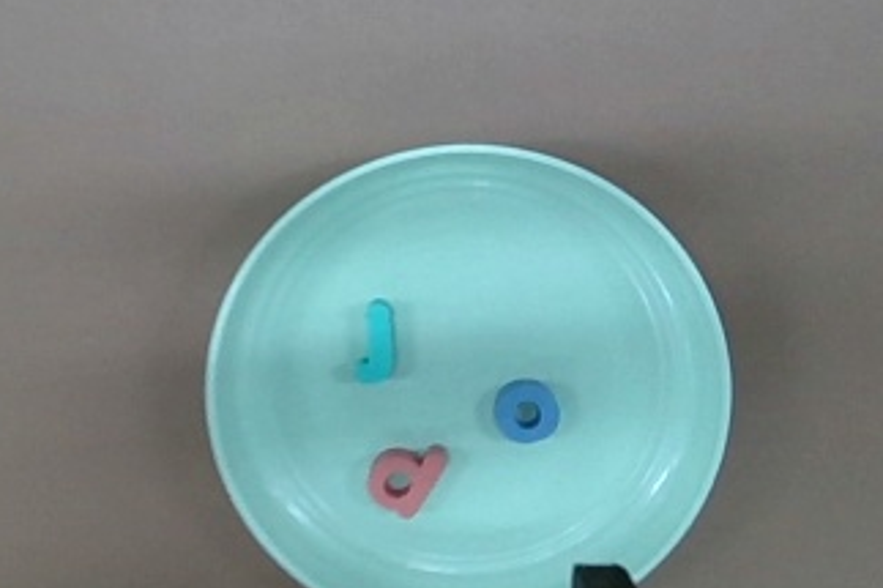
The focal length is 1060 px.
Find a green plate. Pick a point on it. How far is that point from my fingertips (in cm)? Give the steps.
Where the fingertips would meet: pixel (261, 587), depth ≈ 16.4 cm
Green plate: pixel (518, 269), depth ≈ 41.2 cm
Forward = object depth - fingertip depth = 41.2 - 16.4 = 24.8 cm
Right of the fingertips ≈ 8.4 cm
Down from the fingertips ≈ -3.0 cm
Total distance = √(forward² + right² + down²) = √(24.8² + 8.4² + (-3.0)²) = 26.4 cm
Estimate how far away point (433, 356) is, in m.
0.42
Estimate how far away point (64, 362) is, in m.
0.44
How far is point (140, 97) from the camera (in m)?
0.42
